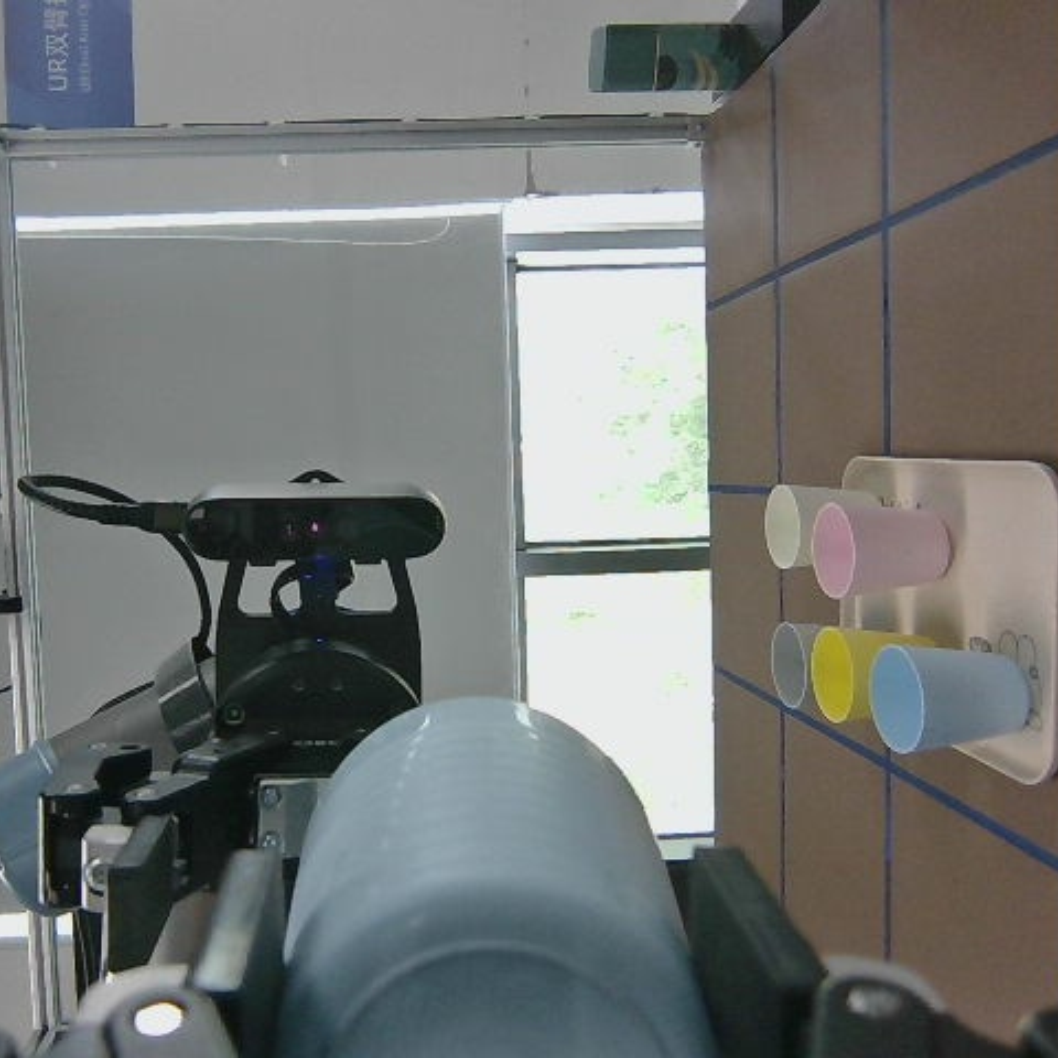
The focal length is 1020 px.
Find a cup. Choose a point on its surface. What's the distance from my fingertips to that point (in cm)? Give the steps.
Where the fingertips would meet: at (487, 905), depth ~ 16.0 cm
Cup: at (937, 699), depth ~ 68.4 cm
Forward = object depth - fingertip depth = 68.4 - 16.0 = 52.4 cm
Right of the fingertips ~ 33.8 cm
Down from the fingertips ~ 5.9 cm
Total distance = sqrt(forward**2 + right**2 + down**2) = sqrt(52.4**2 + 33.8**2 + 5.9**2) = 62.6 cm
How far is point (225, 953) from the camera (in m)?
0.122
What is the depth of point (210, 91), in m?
2.207
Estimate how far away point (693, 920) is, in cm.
14.9
